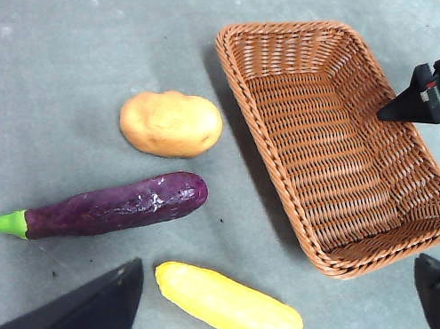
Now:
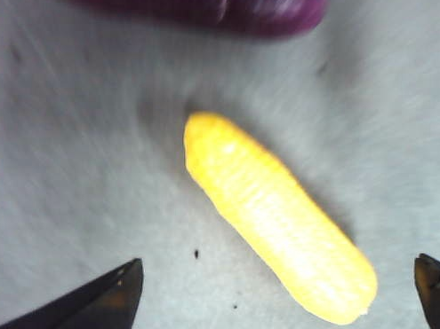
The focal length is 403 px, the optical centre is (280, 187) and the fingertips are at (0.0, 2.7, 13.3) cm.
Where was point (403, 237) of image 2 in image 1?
[314, 294]
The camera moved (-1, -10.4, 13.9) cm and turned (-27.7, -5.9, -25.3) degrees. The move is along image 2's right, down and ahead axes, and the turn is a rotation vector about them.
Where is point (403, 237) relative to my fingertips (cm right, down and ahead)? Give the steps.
Match in image 1: (314, 294)
Lens distortion: small
With the camera's turn undone = (314, 294) rotated by (27.7, 5.9, 25.3) degrees = (349, 115)
Parallax in y = 115 - 237 = -122 px
Pixels from centre = 115 - 187 = -72 px
Depth = (focal length · move down - pixels from centre · move ahead) / parallax = (403 · (-10.4) - (-72) · 13.9) / (-122) = (-4191.2 - (-1000.8)) / (-122) = -3190.4 / (-122) = 26.2 cm
Right of the camera = (x - centre x) · depth / focal length = (403 - 280) · 26.2 / 403 = 8.0 cm
Down from the camera = (y - centre y) · depth / focal length = (237 - 187) · 26.2 / 403 = 3.3 cm
Offset = (right, down, depth) - fingertips = (8.0, 3.3, 26.2) - (0.0, 2.7, 13.3) = (8.0, 0.6, 12.9) cm
If I closed now, would that point be between the fingertips? no
